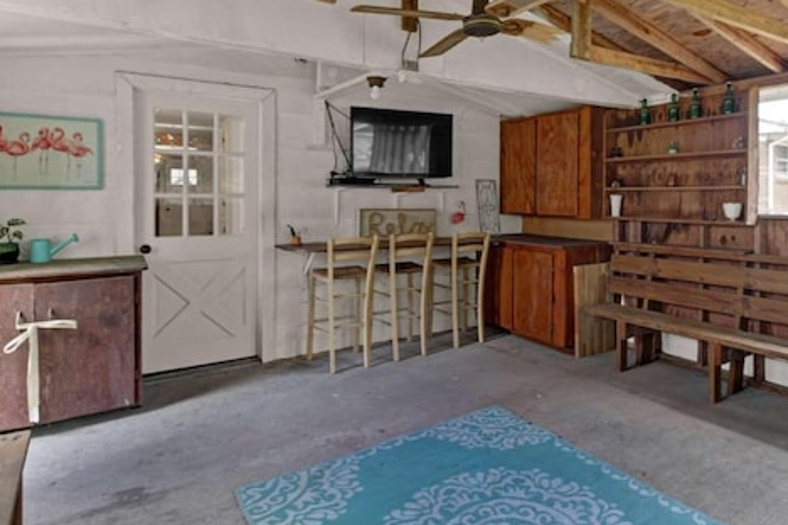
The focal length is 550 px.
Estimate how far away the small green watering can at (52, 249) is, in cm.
345.0
